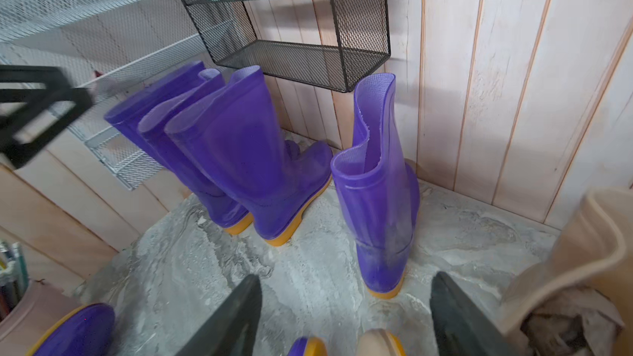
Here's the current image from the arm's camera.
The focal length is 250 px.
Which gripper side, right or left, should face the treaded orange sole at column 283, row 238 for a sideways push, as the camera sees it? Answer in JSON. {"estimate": "left"}
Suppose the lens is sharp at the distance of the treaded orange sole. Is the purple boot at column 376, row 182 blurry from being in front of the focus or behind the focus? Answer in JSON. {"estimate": "in front of the focus"}
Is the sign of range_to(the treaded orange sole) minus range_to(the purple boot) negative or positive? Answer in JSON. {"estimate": "positive"}
